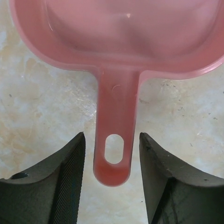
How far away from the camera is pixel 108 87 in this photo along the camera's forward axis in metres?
0.122

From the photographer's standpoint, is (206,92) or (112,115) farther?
(206,92)

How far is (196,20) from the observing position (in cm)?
13.5

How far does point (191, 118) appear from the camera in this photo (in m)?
0.165

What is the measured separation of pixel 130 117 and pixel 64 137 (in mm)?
85

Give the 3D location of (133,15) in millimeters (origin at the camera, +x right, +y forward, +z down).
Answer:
(15, 139, -67)

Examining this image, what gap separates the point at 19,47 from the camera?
0.159 metres

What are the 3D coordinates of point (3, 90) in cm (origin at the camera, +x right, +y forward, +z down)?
(-9.6, 17.7, -1.9)

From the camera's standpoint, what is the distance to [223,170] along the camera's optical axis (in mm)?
182

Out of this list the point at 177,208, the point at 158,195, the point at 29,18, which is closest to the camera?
the point at 177,208

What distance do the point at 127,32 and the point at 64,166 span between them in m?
0.103

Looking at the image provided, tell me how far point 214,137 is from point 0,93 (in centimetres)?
19.0

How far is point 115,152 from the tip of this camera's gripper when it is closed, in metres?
0.044

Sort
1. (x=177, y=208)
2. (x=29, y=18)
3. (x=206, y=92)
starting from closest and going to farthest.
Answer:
(x=177, y=208) → (x=29, y=18) → (x=206, y=92)

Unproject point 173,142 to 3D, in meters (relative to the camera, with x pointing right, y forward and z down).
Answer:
(0.054, 0.177, 0.027)

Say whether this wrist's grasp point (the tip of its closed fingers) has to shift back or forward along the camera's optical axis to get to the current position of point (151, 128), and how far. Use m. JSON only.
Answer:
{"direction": "forward", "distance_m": 0.024}

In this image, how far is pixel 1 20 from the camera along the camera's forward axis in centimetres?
15.2

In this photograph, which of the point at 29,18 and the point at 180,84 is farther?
the point at 180,84

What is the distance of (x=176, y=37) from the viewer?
0.463ft

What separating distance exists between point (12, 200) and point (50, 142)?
0.152 meters

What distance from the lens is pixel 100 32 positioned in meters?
0.146

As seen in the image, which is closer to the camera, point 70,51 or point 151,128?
point 70,51

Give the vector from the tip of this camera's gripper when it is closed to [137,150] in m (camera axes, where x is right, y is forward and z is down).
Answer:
(0.022, 0.035, 0.016)

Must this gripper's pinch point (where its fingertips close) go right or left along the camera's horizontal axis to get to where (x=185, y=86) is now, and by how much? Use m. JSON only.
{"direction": "right", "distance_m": 0.057}

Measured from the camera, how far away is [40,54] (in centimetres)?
11.9
